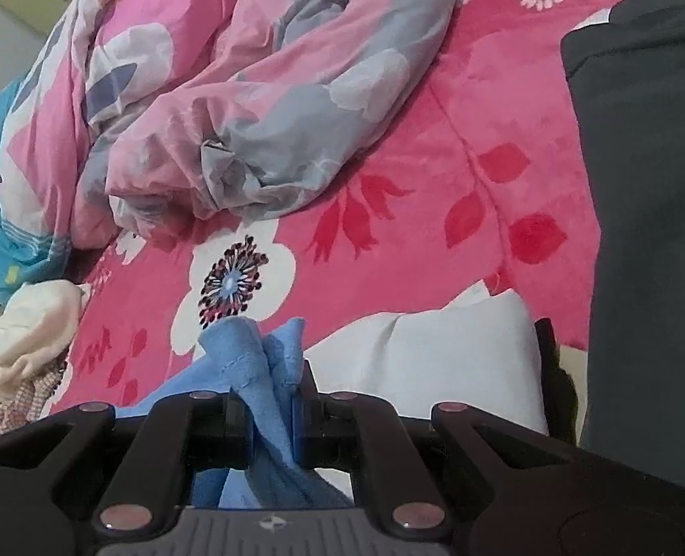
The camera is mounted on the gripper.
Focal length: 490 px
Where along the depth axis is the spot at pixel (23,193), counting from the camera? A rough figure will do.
0.92 m
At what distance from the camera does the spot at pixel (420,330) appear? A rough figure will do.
0.30 m
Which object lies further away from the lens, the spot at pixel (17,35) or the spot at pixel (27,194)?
The spot at pixel (17,35)
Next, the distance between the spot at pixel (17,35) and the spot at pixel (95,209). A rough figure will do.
1.58 m
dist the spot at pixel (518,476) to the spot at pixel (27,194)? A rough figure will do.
1.12 m
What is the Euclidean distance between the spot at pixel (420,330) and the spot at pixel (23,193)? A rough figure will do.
0.97 m
